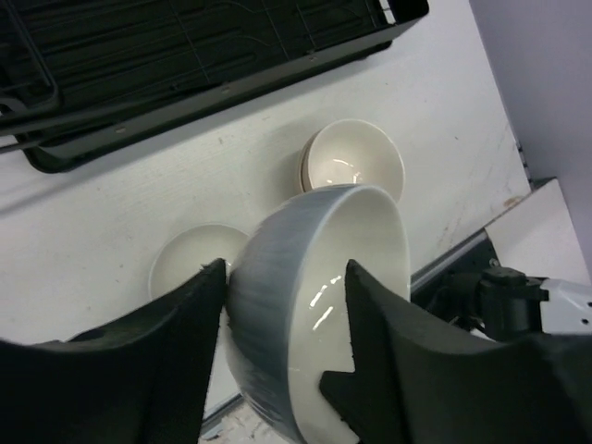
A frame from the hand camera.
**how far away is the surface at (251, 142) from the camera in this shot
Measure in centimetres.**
Approximately 42.4 cm

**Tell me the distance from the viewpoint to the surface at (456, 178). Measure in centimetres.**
Approximately 55.1 cm

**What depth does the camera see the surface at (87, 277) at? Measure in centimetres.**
Approximately 35.6 cm

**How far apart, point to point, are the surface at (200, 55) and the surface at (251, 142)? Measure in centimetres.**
Approximately 10.6 cm

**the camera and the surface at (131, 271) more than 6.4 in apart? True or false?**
True

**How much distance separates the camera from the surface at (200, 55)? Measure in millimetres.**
Approximately 379 mm

